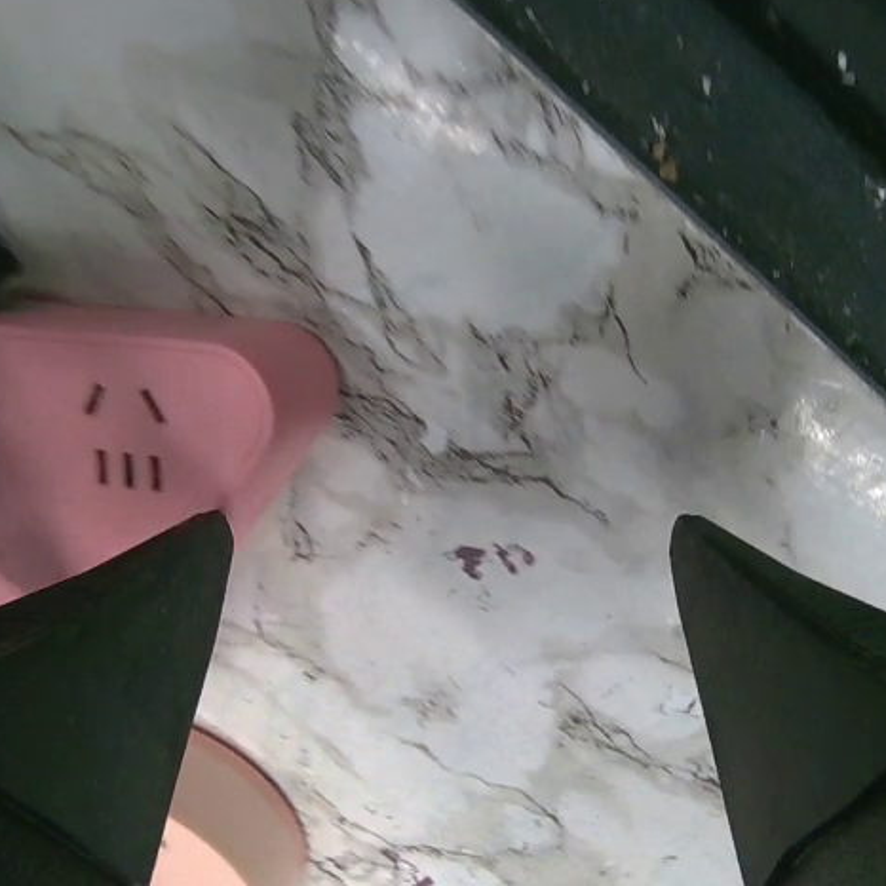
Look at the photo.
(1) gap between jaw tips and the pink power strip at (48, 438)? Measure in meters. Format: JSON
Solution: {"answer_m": 0.087}
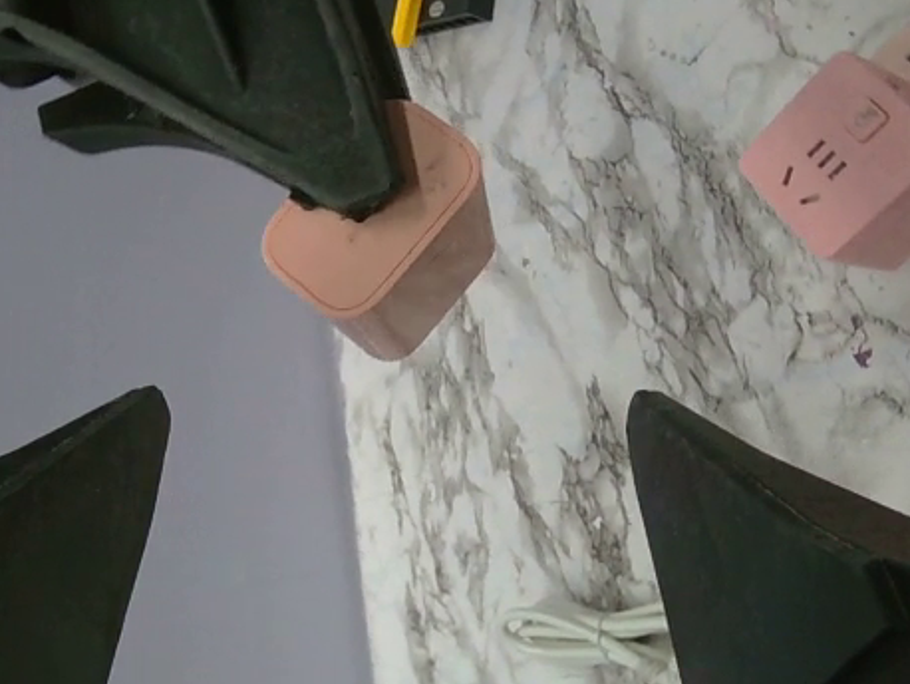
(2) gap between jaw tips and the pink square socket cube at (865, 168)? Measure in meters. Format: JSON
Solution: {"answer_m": 0.223}
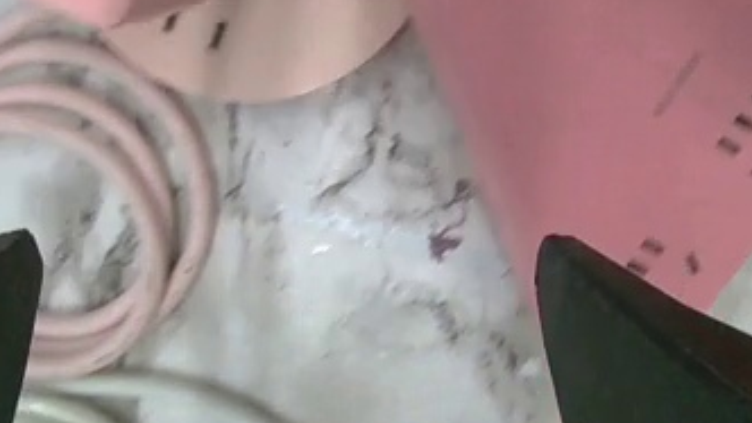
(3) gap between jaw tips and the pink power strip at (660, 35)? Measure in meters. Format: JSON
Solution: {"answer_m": 0.094}
